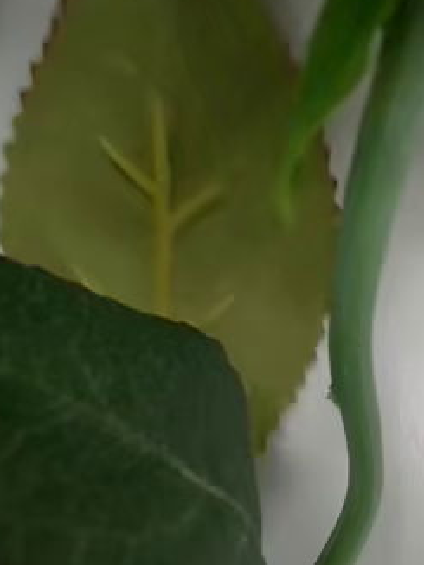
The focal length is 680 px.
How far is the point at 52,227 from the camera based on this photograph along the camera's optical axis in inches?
3.39

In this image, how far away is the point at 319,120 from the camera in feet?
0.272

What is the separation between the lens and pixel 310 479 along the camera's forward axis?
0.296 ft

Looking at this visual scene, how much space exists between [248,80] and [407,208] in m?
0.025

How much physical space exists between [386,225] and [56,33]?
1.82 inches

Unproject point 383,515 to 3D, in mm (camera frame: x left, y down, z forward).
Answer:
(-24, 32, 90)

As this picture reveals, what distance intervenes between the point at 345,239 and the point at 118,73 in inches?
1.31

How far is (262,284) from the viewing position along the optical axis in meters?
0.085

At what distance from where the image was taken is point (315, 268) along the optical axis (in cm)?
8.5

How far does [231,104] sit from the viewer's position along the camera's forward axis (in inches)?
3.30

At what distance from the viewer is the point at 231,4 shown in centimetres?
8.3

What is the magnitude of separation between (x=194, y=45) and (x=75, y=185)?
2.2 centimetres

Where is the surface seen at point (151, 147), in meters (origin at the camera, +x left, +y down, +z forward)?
(0.007, -0.016, 0.085)

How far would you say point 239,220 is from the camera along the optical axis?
85 mm

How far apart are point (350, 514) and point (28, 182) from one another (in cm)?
6.0

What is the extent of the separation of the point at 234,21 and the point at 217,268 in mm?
29

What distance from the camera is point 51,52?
0.285ft

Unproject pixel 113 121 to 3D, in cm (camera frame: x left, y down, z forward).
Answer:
(1.2, -1.9, 8.5)
